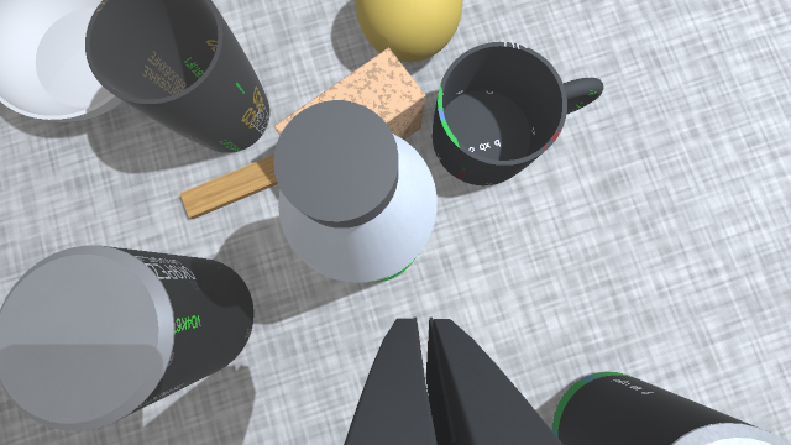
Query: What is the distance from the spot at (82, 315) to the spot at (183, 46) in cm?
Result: 16.8
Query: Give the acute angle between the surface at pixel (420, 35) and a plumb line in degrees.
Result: 26
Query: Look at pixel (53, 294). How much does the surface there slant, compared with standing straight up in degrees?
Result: 90
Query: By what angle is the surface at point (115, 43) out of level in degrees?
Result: 89
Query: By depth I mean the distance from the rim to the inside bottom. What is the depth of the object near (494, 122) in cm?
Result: 5.5
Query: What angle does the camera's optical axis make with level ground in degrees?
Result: 82
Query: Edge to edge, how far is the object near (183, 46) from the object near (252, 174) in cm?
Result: 1.3
